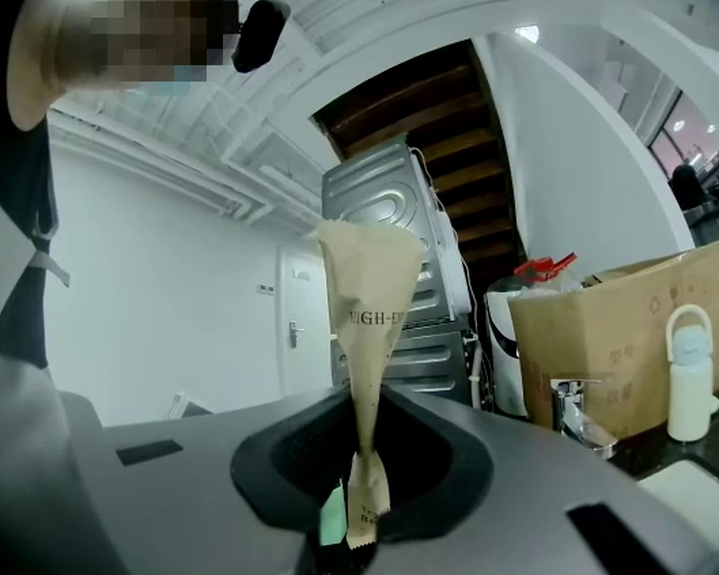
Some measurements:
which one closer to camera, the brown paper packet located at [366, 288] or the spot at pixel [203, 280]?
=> brown paper packet located at [366, 288]
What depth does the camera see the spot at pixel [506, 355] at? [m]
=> 0.992
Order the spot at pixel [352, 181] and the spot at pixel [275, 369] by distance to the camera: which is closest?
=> spot at pixel [352, 181]
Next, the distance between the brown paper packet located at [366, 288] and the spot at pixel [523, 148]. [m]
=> 1.921
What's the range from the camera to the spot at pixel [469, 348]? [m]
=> 0.587
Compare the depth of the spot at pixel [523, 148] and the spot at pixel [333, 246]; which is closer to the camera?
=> spot at pixel [333, 246]
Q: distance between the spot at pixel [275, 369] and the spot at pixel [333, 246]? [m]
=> 2.429
